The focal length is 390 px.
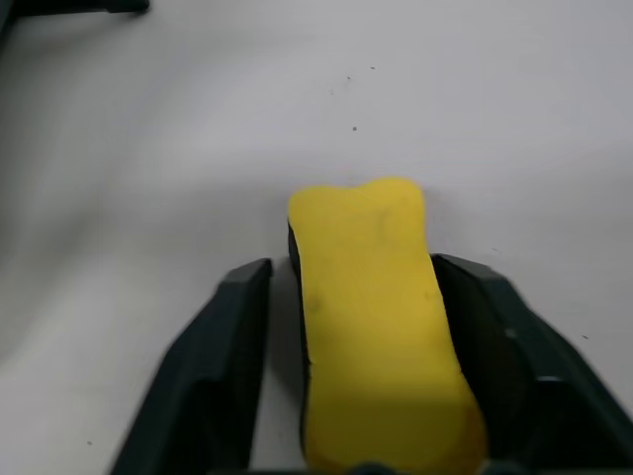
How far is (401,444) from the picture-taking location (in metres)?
0.072

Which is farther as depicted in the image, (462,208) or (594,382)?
(462,208)

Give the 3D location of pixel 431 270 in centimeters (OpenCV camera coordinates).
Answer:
(2.7, 0.8, 8.9)

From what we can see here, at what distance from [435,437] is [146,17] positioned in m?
0.186

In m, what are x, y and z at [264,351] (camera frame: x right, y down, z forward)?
(-0.012, 0.029, 0.099)

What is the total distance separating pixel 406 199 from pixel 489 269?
0.086ft

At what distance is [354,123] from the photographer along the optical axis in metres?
0.132

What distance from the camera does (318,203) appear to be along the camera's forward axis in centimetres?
10.0

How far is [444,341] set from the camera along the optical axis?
80 millimetres

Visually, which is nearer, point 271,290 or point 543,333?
point 543,333

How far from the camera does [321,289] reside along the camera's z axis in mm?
87

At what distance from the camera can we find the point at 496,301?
7.6cm

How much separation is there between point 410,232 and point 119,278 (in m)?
0.079

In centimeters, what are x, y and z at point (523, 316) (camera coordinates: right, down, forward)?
(3.9, 1.5, 7.1)

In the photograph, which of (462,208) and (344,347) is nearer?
(344,347)

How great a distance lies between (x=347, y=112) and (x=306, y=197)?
0.163 ft

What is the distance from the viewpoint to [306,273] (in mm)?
90

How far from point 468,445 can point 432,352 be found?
0.057 feet

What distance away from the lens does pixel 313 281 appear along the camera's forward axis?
8.8 cm

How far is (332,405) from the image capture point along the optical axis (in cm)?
7.5
